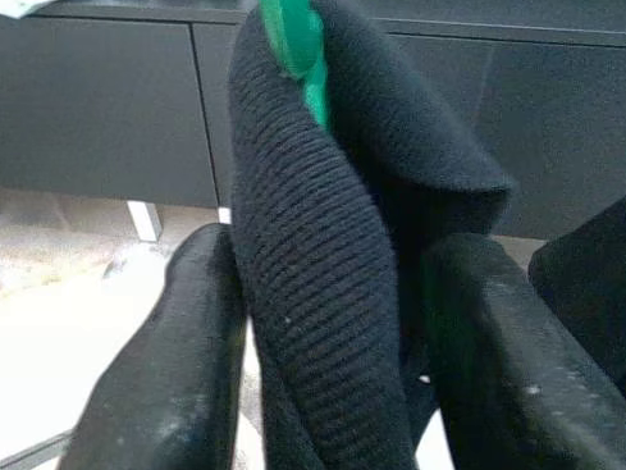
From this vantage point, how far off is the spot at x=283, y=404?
The spot at x=283, y=404 sits 2.6 in from the camera.
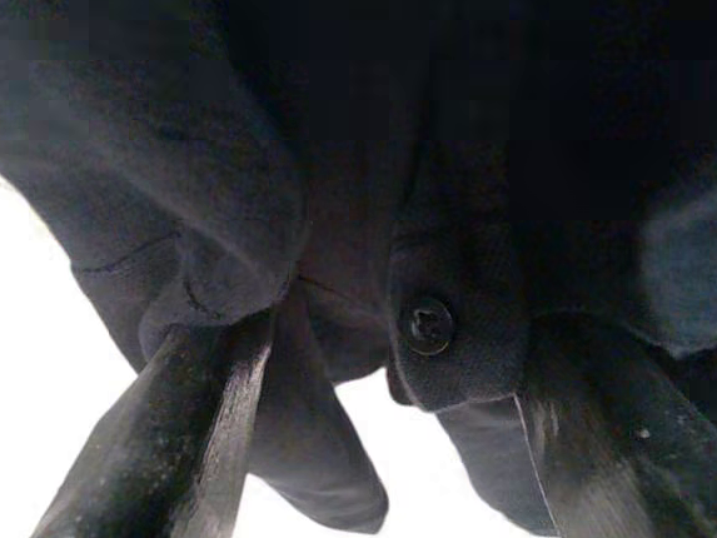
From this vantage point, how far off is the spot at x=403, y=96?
The spot at x=403, y=96 sits 3.0 in from the camera.
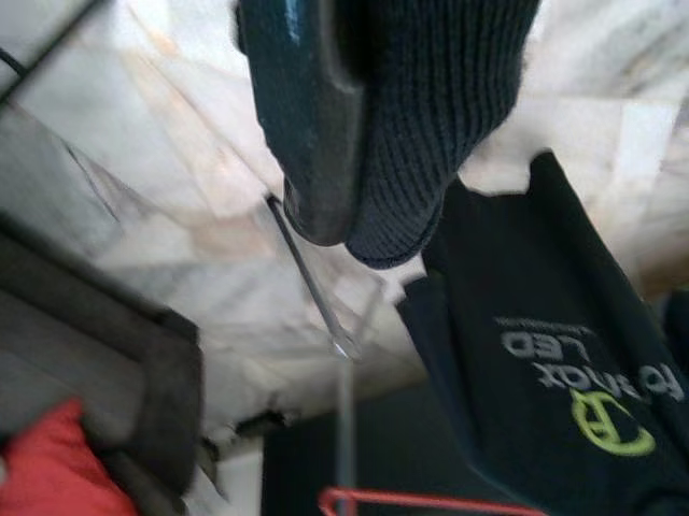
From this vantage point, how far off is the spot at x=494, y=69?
The spot at x=494, y=69 sits 2.4 in from the camera.
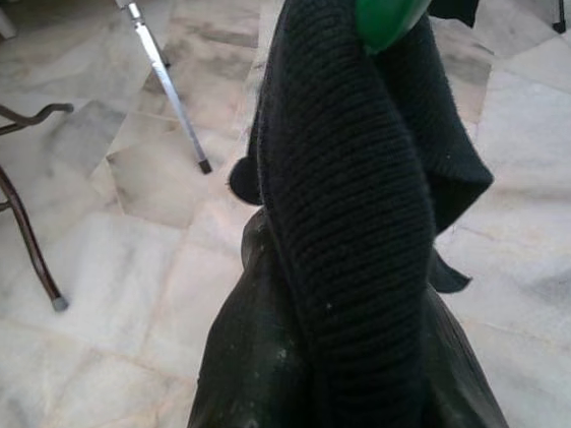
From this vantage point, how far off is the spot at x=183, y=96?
The spot at x=183, y=96 sits 42.9 in from the camera.
